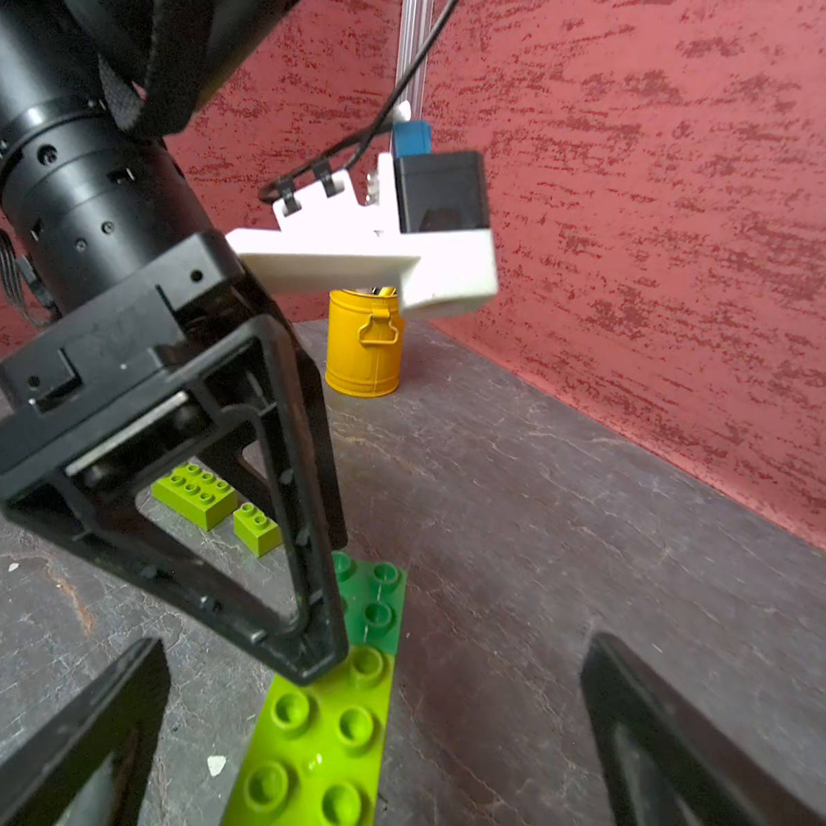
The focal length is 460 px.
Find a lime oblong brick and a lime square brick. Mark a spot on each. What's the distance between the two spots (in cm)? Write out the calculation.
Lime oblong brick: at (191, 491), depth ≈ 35.0 cm
Lime square brick: at (255, 531), depth ≈ 32.6 cm
Offset across the image ≈ 5.8 cm
Depth offset = 35.0 - 32.6 = 2.4 cm
Total distance = √(offset across the image² + depth offset²) = √(5.8² + 2.4²) = 6.3 cm
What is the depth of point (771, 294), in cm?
40.3
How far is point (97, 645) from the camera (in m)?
0.27
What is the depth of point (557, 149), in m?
0.55
